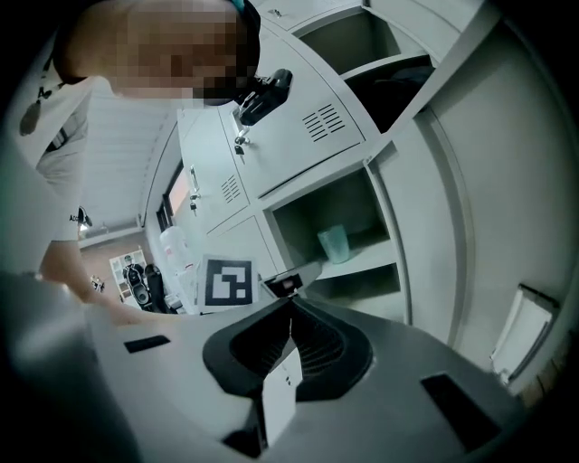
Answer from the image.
Between the point at [388, 177] and the point at [252, 211], the one that lies farther from the camera is the point at [252, 211].
The photo places the cup at [335, 241] at a depth of 35 centimetres.
Between the point at [246, 232] and the cup at [335, 241], the distance is 24 centimetres.
Of the point at [228, 240] and the point at [241, 201], the lower depth value goes to the point at [241, 201].
